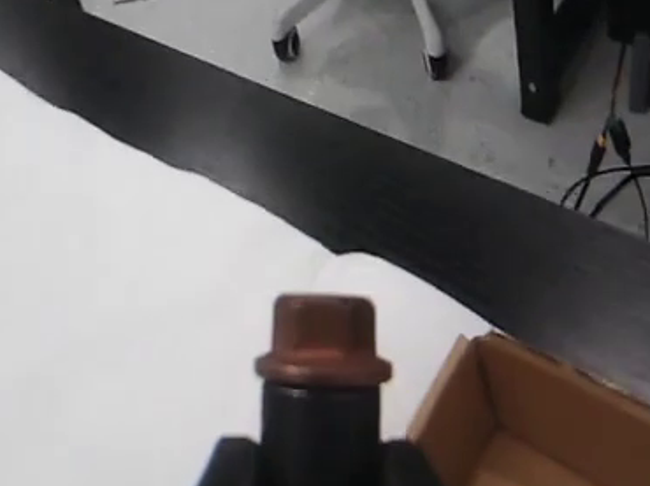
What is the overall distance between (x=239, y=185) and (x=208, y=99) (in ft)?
0.248

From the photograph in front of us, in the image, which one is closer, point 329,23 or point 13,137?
point 13,137

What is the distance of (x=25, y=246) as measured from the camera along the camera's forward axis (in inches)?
17.94

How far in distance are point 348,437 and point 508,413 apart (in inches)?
8.50

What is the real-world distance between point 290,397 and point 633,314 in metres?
0.262

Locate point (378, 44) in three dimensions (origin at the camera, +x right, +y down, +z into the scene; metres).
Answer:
(0.103, -0.382, 1.706)

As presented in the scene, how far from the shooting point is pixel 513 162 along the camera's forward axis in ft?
4.640

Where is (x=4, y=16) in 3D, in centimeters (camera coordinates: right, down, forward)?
(-22.4, -15.8, 62.2)

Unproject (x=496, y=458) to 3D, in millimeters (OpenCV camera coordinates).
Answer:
(61, 77, 316)

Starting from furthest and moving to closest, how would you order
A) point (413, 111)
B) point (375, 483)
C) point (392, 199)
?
point (413, 111)
point (392, 199)
point (375, 483)

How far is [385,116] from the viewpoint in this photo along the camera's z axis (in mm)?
1567

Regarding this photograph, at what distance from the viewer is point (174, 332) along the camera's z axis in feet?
1.278

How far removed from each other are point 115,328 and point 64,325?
2.8 centimetres

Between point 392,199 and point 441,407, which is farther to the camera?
point 392,199

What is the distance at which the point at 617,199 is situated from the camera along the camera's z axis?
50.09 inches

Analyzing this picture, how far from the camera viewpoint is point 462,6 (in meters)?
1.709

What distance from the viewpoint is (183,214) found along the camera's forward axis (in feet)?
1.437

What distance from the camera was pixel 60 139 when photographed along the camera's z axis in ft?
1.668

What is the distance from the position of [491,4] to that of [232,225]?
1.384 m

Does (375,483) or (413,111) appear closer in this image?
(375,483)

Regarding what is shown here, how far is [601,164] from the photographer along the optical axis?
1.313 m

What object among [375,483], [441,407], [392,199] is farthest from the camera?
[392,199]

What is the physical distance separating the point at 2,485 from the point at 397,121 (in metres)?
1.253
